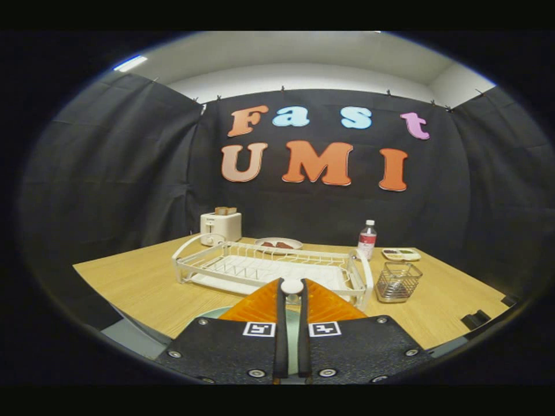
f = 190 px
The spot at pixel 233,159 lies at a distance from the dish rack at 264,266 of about seventy-five centimetres.
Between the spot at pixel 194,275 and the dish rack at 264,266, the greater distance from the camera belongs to the dish rack at 264,266.
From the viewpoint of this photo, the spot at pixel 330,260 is sixty-two centimetres away.
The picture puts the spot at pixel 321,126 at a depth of ninety-one centimetres.
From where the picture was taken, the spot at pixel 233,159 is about one hundred four centimetres away.
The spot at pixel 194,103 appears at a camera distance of one hundred seven centimetres.
